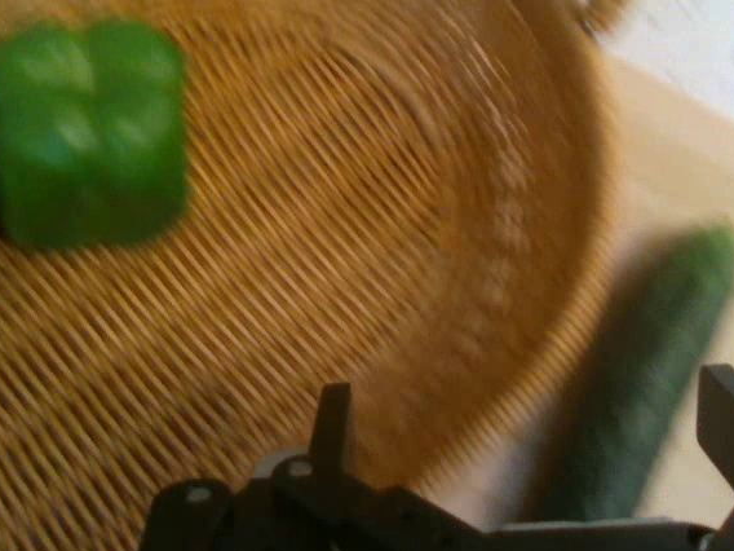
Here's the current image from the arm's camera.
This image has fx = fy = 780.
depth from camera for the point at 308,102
Approx. 32.6 centimeters.
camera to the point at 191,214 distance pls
Approx. 30.8 centimeters.
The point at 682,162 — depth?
Approx. 34.0 centimeters.
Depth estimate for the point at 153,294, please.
Approx. 30.0 centimeters.
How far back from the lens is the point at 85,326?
Approx. 29.4 centimeters.
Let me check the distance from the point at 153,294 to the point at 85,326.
Approx. 2.6 centimeters.
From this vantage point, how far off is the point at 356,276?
Approx. 31.2 centimeters.
